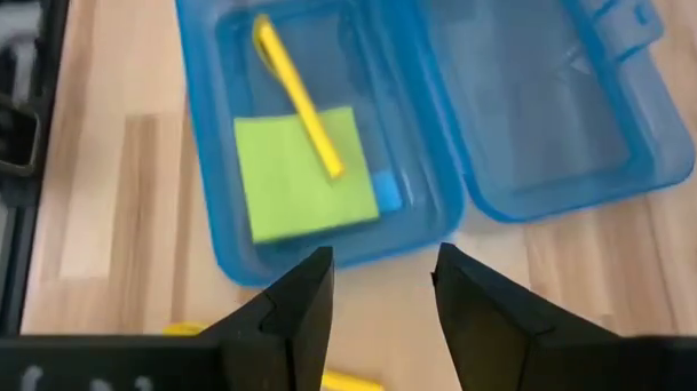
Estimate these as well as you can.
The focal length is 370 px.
Input: What is the distance between the camera and the spot at pixel [450, 159]? Report lengths in cm.
Output: about 21.9 cm
Input: Less than 40 cm from the camera: is that where the yellow pencil located at [298, 96] is? Reply YES or NO.
Output: YES
Input: Estimate the camera's range to the spot at pixel [361, 212]. Report lengths in cm.
Output: about 22.3 cm
Input: What's the distance to the spot at pixel [499, 185] from the camera position? Report lengths in cm.
Output: about 23.3 cm
Input: From the camera, how far is the spot at pixel [147, 154]? Report lengths in cm.
Output: about 25.5 cm
Input: Depth of the spot at pixel [158, 212] from the viewer? Report lengths in cm.
Output: about 24.5 cm
Input: Find the depth of the spot at pixel [335, 41]. Report lengths in cm.
Output: about 26.7 cm
Input: Find out if the spot at pixel [531, 150] is farther than 20 cm from the camera
Reply YES or NO.
Output: YES
